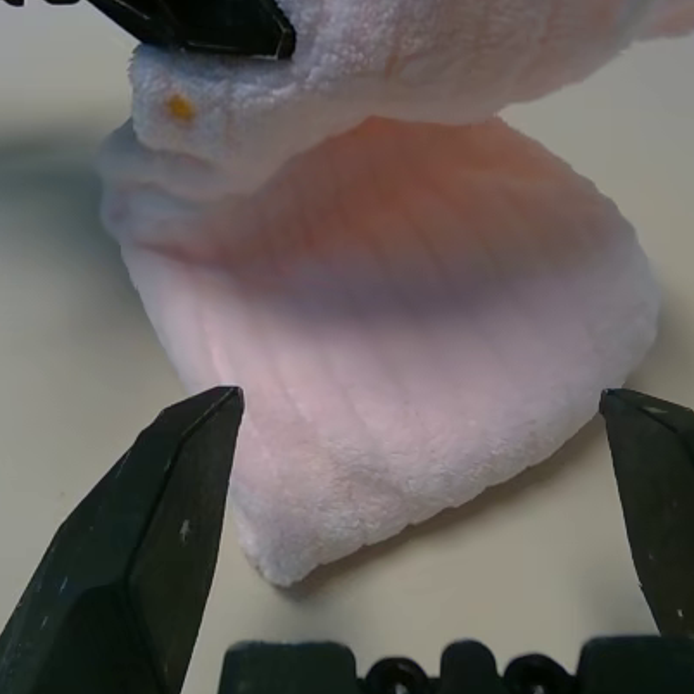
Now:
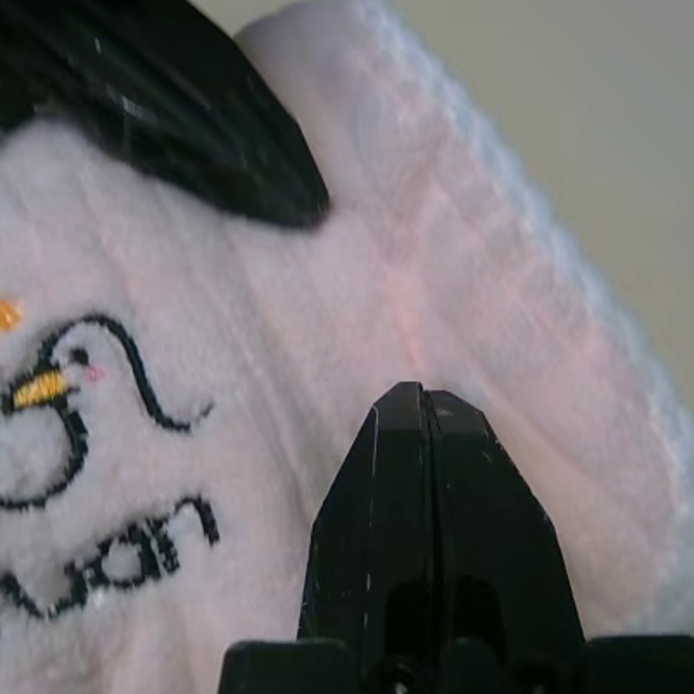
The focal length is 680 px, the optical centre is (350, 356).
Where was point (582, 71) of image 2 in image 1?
[571, 135]
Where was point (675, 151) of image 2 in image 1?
[639, 190]
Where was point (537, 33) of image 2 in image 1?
[537, 107]
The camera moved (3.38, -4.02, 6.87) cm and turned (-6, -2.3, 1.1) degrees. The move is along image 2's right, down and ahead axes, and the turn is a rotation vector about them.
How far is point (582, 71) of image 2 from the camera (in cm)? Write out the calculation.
Same point in image 1: (571, 135)
Lens distortion: small
With the camera's turn undone = (571, 135) rotated by (6, 2.3, -1.1) degrees = (606, 45)
Parallax in y = 45 − 71 = -26 px
Pixels from centre = 45 − 356 = -311 px
Depth = (focal length × move down − pixels from centre × move ahead) ÷ parallax = (680 × (-4.02) − (-311) × 6.87) ÷ (-26) = (-2733.6 − (-2136.57)) ÷ (-26) = -597.03 ÷ (-26) = 23.0 cm
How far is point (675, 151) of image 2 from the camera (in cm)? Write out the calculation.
Same point in image 1: (639, 190)
Lens distortion: small
With the camera's turn undone = (639, 190) rotated by (6, 2.3, -1.1) degrees = (678, 102)
Parallax in y = 102 − 151 = -49 px
Pixels from centre = 102 − 356 = -254 px
Depth = (focal length × move down − pixels from centre × move ahead) ÷ parallax = (680 × (-4.02) − (-254) × 6.87) ÷ (-49) = (-2733.6 − (-1744.98)) ÷ (-49) = -988.62 ÷ (-49) = 20.2 cm
